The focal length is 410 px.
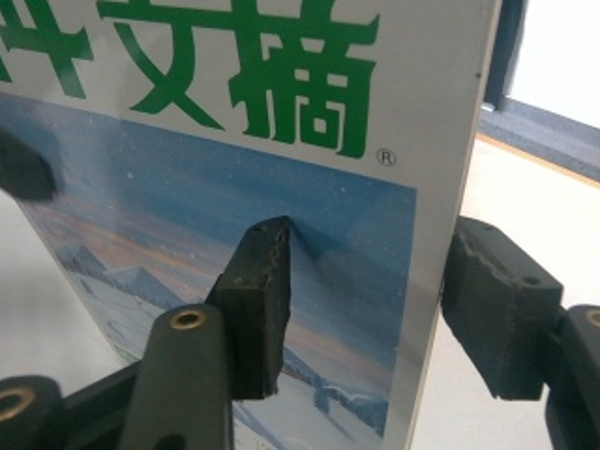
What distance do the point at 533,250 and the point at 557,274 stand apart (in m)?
0.028

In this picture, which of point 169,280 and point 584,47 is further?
point 584,47

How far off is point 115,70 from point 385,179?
0.069 m

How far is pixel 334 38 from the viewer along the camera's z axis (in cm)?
6.9

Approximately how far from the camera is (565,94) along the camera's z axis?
5.022 ft

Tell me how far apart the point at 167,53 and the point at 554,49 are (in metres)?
1.835

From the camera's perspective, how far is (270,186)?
0.311 ft

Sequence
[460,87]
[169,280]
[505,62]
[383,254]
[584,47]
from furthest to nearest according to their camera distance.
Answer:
[505,62], [584,47], [169,280], [383,254], [460,87]

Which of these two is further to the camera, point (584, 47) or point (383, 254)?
point (584, 47)

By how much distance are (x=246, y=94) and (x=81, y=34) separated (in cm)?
4.6

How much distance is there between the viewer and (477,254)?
78 millimetres

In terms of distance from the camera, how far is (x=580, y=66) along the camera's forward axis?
56.49 inches

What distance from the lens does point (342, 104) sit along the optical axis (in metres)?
0.075

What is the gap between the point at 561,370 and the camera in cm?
6.3

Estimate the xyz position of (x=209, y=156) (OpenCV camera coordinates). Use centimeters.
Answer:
(-2.1, -1.6, 10.0)

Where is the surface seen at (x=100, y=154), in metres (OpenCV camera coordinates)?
(-0.062, -0.022, 0.133)

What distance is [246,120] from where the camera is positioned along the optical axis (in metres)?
0.088

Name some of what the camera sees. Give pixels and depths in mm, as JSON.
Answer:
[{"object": "cover", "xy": [218, 188], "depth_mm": 106}]
